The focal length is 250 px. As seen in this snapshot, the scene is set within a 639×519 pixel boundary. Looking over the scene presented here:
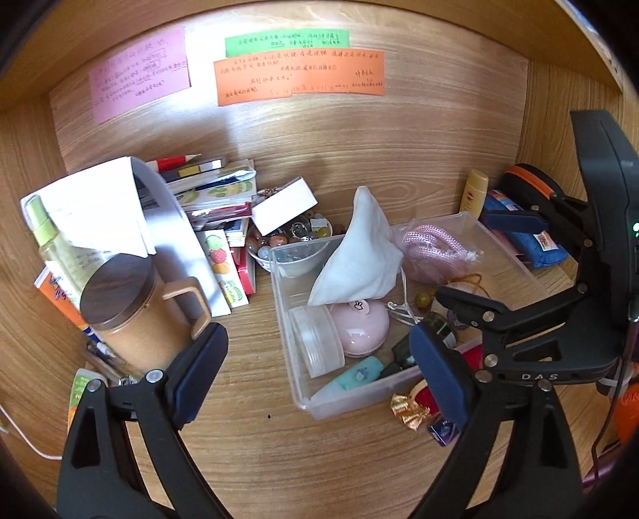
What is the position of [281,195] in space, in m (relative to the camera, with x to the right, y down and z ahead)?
(-0.041, -0.067, 0.255)

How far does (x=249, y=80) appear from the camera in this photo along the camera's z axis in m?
0.22

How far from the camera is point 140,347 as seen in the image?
6.31 inches

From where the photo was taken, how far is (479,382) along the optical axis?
6.2 cm

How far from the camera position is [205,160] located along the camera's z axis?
24.1cm

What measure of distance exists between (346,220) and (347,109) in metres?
0.17

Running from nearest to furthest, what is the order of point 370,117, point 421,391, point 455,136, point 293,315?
point 421,391 → point 293,315 → point 370,117 → point 455,136

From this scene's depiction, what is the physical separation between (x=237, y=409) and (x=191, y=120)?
12.63 inches

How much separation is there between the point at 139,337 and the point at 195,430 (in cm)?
10.2

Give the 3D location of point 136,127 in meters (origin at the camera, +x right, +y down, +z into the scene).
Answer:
(-0.231, -0.166, 0.211)

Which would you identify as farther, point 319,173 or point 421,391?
point 319,173

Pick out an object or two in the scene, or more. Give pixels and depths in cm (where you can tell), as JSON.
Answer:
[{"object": "bagged pink rope", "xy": [431, 248]}, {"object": "clear plastic bin", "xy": [304, 399]}, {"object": "teal tube", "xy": [356, 375], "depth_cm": 19.9}, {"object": "bead bowl", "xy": [288, 240], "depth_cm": 27.6}, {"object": "yellow tube", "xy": [473, 196], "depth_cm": 34.4}, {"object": "clear jar", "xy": [316, 343]}]

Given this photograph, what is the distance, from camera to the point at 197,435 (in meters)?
0.16

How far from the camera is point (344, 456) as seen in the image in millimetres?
155

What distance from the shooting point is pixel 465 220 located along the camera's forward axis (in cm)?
27.7

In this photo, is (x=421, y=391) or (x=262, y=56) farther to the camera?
(x=262, y=56)

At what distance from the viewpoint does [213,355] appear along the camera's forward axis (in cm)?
9.2

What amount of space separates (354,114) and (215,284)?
0.27m
